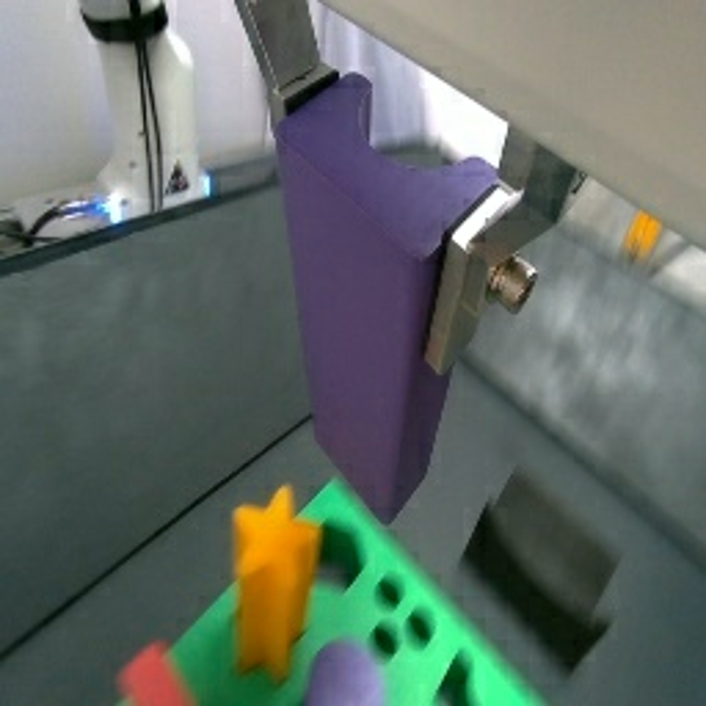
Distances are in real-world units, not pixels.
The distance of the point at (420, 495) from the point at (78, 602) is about 34.0 centimeters.
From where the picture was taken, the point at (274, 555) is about 25.6 centimeters away.
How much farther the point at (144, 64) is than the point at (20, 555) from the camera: 16.1 centimeters.
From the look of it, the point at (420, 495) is 49.0 centimeters from the camera.
